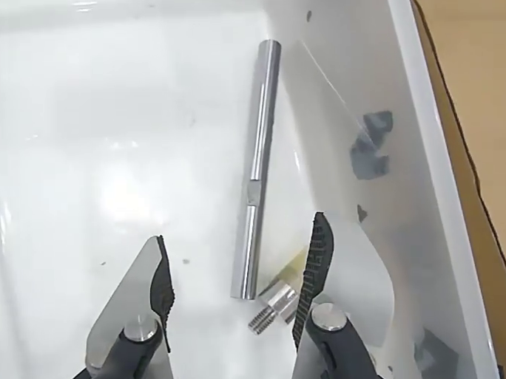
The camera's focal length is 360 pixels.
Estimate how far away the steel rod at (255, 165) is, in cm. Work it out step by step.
Physical size ≈ 15.5 cm
Opposite edges: (242, 299), (269, 39)
Size in the image = √((269 - 242)² + (299 - 39)²) = 261 px
Distance from the camera = focal length × physical size / size in the image = 360 × 15.5 / 261 = 21.4 cm
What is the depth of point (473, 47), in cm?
19.6
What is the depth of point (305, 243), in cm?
21.1
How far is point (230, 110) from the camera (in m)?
0.210
